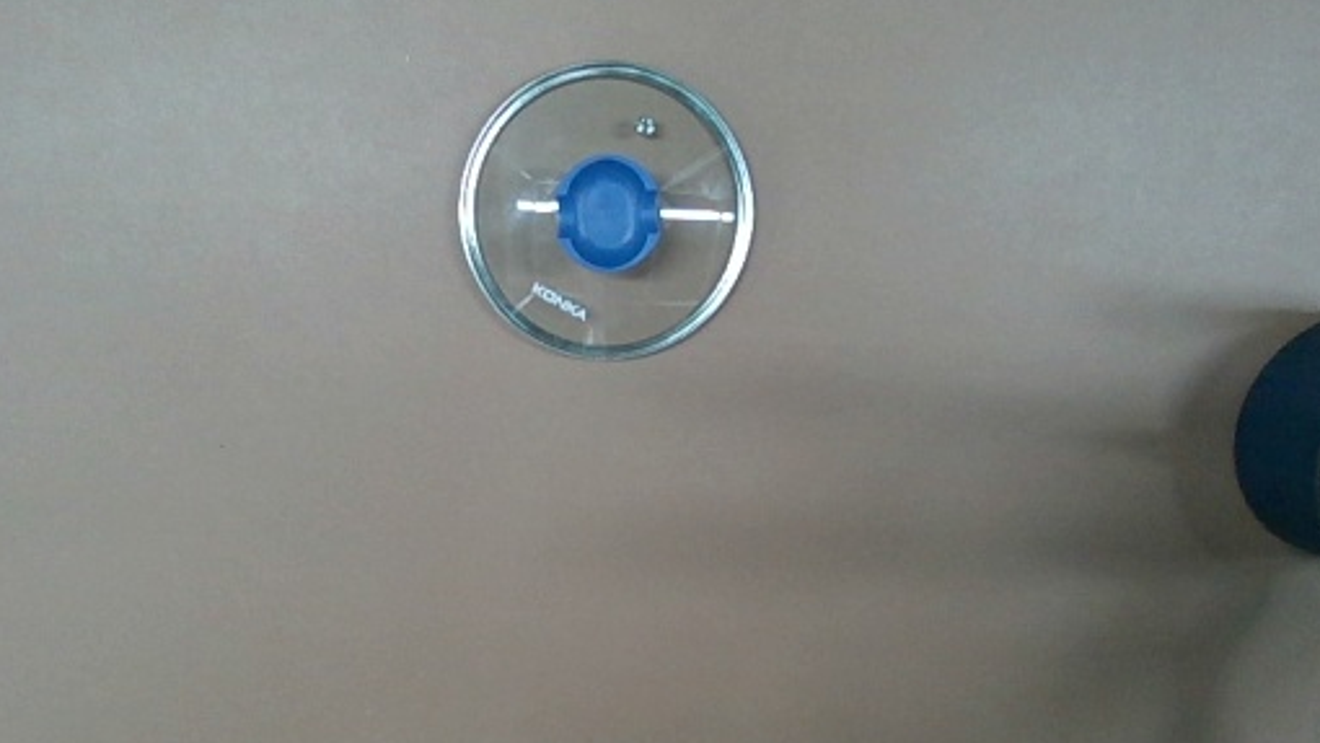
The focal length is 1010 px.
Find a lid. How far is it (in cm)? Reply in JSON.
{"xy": [604, 213], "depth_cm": 54.6}
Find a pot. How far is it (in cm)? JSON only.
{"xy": [1318, 459], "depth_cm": 55.4}
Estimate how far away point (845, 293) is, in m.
0.612
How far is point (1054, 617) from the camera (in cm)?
65.6
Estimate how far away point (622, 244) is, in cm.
54.7
